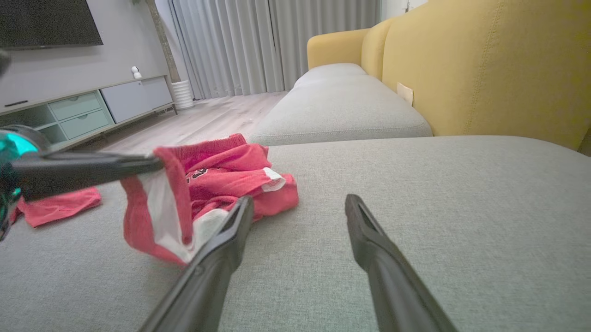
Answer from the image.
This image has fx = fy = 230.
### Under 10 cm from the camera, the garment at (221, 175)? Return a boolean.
False

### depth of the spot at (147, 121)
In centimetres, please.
I'd say 288.2 cm.

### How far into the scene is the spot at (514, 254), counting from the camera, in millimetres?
That's 189 mm.

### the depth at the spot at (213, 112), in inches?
Depth: 112.0 in.

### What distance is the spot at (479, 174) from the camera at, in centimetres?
29.5 cm.

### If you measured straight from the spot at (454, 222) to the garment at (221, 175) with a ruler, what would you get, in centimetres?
Roughly 24.5 cm in a straight line.

